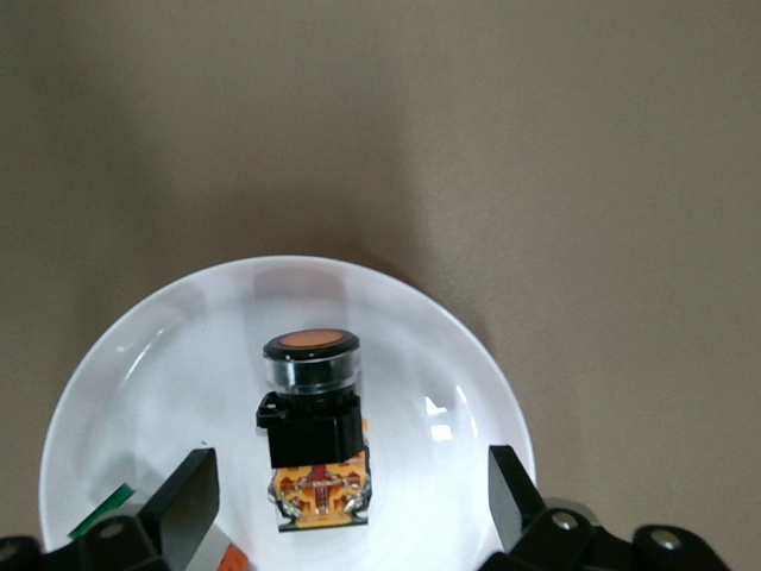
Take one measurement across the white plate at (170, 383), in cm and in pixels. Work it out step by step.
Actual size ≈ 17.1 cm
Edge pixels: (55, 413), (521, 413)
Apparent size = 521 - 55 = 466 px
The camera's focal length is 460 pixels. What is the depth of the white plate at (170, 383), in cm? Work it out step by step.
Depth = focal length * actual size / apparent size = 460 * 17.1 / 466 = 16.9 cm
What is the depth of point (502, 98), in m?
0.18
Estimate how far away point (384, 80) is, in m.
0.18
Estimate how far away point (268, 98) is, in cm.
17.8
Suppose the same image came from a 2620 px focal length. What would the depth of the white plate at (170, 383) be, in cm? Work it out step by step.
Depth = focal length * actual size / apparent size = 2620 * 17.1 / 466 = 96.1 cm
